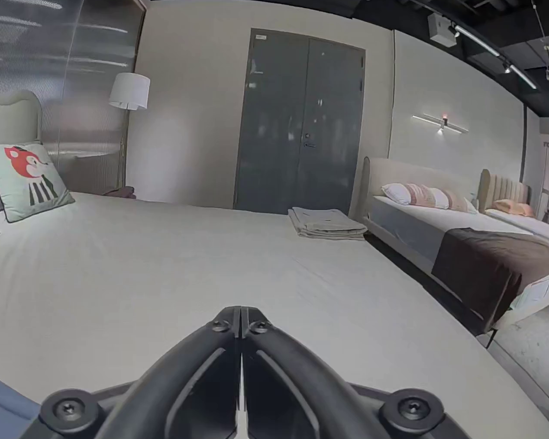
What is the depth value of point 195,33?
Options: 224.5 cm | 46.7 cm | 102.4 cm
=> 224.5 cm
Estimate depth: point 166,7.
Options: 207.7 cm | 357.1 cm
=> 207.7 cm
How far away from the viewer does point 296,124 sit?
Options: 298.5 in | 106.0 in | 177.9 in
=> 106.0 in
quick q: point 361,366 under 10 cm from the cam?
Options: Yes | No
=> No
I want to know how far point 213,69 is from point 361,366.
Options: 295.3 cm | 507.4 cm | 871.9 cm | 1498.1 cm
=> 295.3 cm
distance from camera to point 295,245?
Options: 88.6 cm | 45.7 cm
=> 88.6 cm
